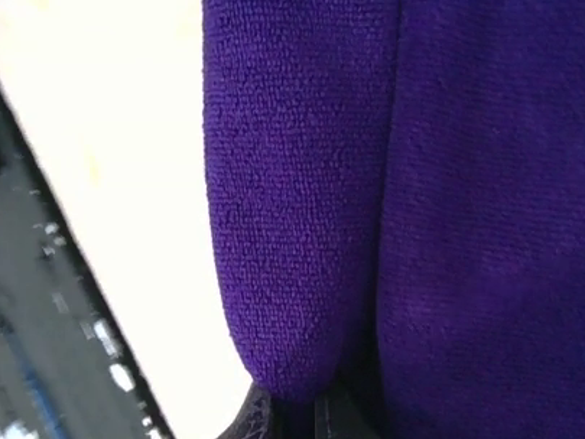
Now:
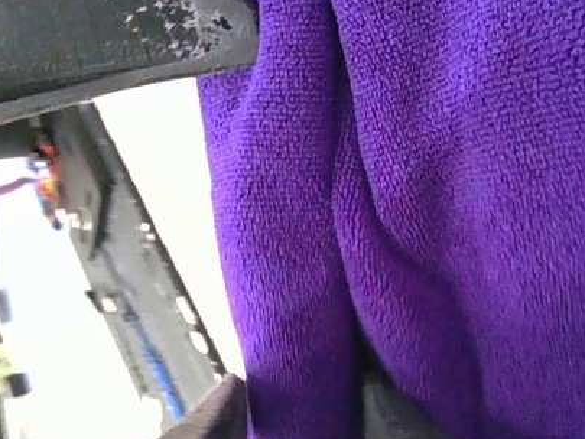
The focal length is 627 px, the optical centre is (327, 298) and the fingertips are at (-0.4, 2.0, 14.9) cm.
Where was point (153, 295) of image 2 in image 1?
[48, 309]
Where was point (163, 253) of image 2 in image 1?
[79, 264]
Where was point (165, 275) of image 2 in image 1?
[76, 290]
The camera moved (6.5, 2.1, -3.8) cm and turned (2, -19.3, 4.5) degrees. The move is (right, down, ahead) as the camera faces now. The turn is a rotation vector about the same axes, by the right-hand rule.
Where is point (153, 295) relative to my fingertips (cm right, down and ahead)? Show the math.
In image 1: (48, 309)
Lens distortion: small
Without the rotation = (48, 309) rotated by (-2, 19.3, -4.5) degrees = (278, 341)
Shift in x = 278 - 153 = 125 px
Pixels from centre = 278 - 327 = -49 px
Depth = (focal length × move right - pixels from centre × move ahead) / shift = (627 × 6.5 - (-49) × (-3.8)) / 125 = (4075.5 - 186.2) / 125 = 3889.3 / 125 = 31.1 cm
Right of the camera = (x - centre x) × depth / focal length = (153 - 327) × 31.1 / 627 = -8.6 cm
Down from the camera = (y - centre y) × depth / focal length = (295 - 298) × 31.1 / 627 = -0.1 cm
Offset = (right, down, depth) - fingertips = (-8.6, -0.1, 31.1) - (-0.4, 2.0, 14.9) = (-8.2, -2.1, 16.2) cm
Between the fingers? no
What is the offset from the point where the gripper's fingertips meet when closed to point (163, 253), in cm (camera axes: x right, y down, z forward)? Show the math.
In image 1: (79, 264)
Lens distortion: small
Without the rotation = (79, 264) rotated by (-2, 19.3, -4.5) degrees = (301, 298)
Shift in x = 301 - 163 = 138 px
Pixels from centre = 301 - 327 = -26 px
Depth = (focal length × move right - pixels from centre × move ahead) / shift = (627 × 6.5 - (-26) × (-3.8)) / 138 = (4075.5 - 98.8) / 138 = 3976.7 / 138 = 28.8 cm
Right of the camera = (x - centre x) × depth / focal length = (163 - 327) × 28.8 / 627 = -7.5 cm
Down from the camera = (y - centre y) × depth / focal length = (253 - 298) × 28.8 / 627 = -2.1 cm
Offset = (right, down, depth) - fingertips = (-7.5, -2.1, 28.8) - (-0.4, 2.0, 14.9) = (-7.1, -4.1, 13.9) cm
Between the fingers? no
